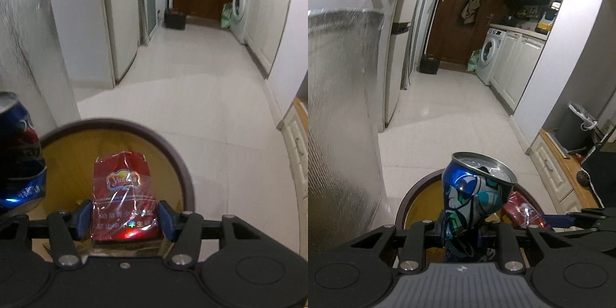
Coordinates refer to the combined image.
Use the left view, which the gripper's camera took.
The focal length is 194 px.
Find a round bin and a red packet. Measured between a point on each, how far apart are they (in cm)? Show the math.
Round bin: pixel (185, 171), depth ≈ 22.3 cm
Red packet: pixel (122, 197), depth ≈ 13.2 cm
Offset in the image plane ≈ 7.3 cm
Depth offset = 22.3 - 13.2 = 9.1 cm
Distance = √(offset in the image plane² + depth offset²) = √(7.3² + 9.1²) = 11.7 cm
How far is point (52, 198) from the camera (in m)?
0.330
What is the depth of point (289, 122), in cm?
78.7
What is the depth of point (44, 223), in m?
0.087
